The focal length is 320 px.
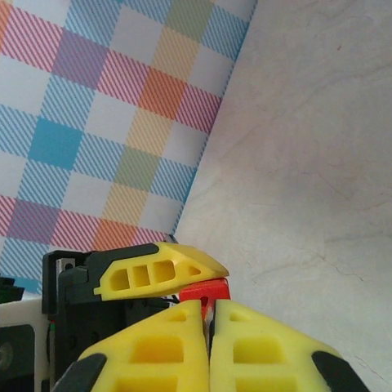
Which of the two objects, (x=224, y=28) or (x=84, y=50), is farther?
(x=224, y=28)

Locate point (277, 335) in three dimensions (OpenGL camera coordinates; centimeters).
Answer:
(1.8, -3.0, -6.9)

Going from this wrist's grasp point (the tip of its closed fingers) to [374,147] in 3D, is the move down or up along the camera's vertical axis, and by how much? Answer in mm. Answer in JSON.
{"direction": "up", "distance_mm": 84}

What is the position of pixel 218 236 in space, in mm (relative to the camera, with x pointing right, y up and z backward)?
(39, -71, -553)

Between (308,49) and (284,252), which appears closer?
(284,252)

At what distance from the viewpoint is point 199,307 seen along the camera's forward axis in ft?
0.276

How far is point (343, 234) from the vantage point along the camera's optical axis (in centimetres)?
32.1

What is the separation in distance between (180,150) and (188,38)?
0.797ft

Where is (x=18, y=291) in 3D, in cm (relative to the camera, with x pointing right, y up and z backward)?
(-15.0, -8.2, -27.4)

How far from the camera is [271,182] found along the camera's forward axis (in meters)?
0.456

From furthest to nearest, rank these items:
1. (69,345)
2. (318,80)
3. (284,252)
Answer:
1. (318,80)
2. (284,252)
3. (69,345)

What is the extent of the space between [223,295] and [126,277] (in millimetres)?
61

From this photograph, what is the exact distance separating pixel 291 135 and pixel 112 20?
1.450 ft

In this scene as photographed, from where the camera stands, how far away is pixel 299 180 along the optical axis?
1.319 feet

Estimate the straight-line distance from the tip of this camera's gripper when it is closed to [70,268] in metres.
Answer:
0.108

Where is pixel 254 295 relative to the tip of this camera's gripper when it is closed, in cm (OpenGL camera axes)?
(7.4, -9.6, -33.0)

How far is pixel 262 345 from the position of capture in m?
0.070

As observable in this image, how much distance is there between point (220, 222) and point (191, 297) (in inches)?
16.95

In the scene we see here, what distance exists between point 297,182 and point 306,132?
6.8 cm

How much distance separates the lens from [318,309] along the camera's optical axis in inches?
12.75

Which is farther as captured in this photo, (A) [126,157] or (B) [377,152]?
(A) [126,157]

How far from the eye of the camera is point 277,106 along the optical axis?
49.3 cm

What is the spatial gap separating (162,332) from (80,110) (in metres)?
0.663

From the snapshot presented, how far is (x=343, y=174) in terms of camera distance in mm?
341

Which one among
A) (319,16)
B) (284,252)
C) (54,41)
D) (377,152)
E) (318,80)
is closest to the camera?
(377,152)

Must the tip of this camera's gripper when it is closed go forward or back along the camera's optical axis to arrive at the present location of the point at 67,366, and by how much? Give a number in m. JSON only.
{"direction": "forward", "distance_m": 0.067}

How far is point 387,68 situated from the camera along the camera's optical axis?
0.324m
